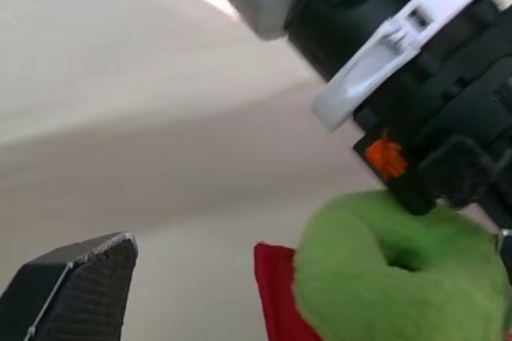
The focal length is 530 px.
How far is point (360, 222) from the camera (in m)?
0.14
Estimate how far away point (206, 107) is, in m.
0.24
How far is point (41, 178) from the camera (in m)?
0.22
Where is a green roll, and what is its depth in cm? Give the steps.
Position in the image: (401, 295)
Opposite edges: (297, 247), (510, 327)
Size in the image = sqrt((510 - 297)**2 + (327 - 247)**2) = 228 px
Physical size ~ 5.3 cm
Depth = focal length * physical size / size in the image = 530 * 5.3 / 228 = 12.3 cm
